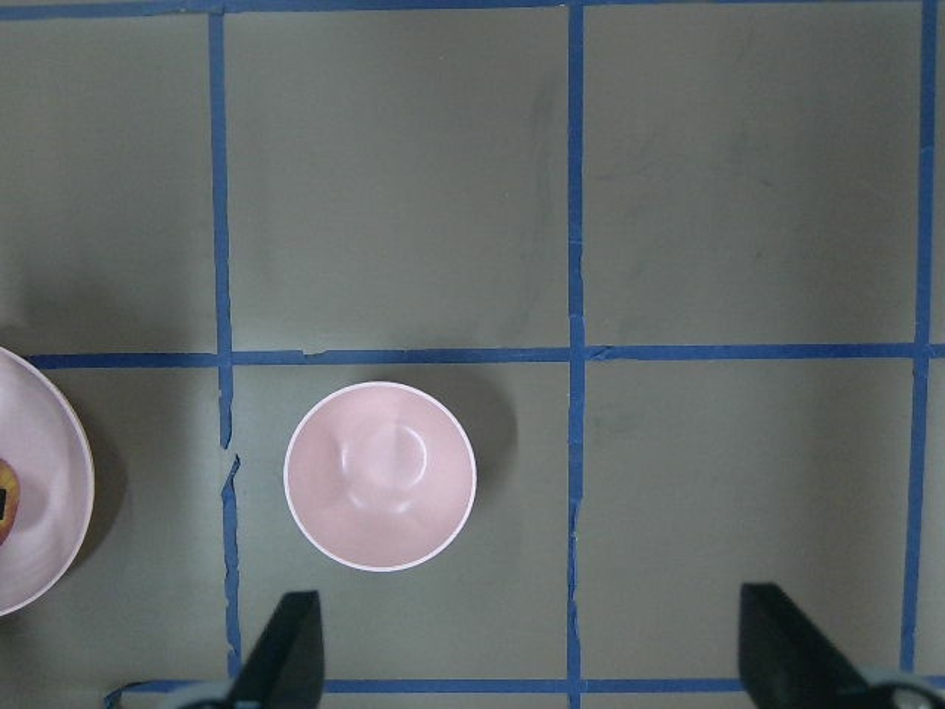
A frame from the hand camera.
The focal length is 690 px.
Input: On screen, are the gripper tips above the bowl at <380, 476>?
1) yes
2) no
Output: 2
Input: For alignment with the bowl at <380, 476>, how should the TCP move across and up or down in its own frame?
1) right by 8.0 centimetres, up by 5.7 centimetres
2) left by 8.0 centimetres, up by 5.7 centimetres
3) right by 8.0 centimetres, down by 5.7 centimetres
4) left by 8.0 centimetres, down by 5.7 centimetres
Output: 4
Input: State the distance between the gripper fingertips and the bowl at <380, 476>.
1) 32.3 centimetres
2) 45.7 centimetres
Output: 1
